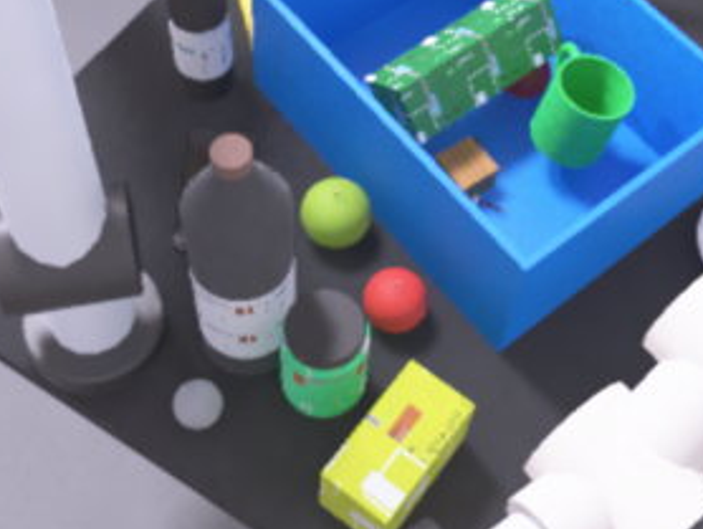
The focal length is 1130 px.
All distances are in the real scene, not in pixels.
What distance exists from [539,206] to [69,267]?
0.497m

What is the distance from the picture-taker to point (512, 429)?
1.055 metres

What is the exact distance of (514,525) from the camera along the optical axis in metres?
0.720

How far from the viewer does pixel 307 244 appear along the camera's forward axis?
1140 millimetres

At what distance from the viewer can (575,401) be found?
107.0cm

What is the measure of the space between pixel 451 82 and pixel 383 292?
0.218 m

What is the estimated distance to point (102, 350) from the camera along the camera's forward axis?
1.042m

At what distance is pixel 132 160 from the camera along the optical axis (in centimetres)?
118.0

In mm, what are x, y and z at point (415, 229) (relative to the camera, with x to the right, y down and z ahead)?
(62, -34, 1085)

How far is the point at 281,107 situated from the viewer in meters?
1.204

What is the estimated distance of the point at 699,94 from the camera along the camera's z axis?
3.563 feet

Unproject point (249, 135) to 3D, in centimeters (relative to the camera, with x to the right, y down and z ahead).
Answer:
(-10.8, -13.6, 118.9)
